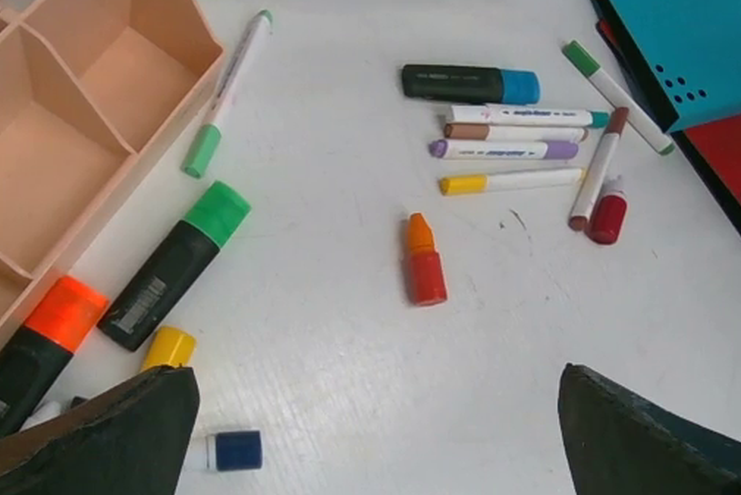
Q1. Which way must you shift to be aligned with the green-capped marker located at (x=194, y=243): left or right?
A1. left

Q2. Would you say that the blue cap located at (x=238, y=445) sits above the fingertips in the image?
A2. no

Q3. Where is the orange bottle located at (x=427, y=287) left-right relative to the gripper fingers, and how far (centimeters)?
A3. right: 3.1 centimeters

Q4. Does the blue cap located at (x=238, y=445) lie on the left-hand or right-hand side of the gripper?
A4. left

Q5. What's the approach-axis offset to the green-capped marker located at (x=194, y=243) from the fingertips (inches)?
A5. 6.4 inches

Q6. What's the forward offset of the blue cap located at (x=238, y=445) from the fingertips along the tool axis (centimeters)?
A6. 7.1 centimeters

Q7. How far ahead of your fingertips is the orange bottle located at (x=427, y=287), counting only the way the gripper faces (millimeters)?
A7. 179 millimeters

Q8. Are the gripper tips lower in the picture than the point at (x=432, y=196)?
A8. yes

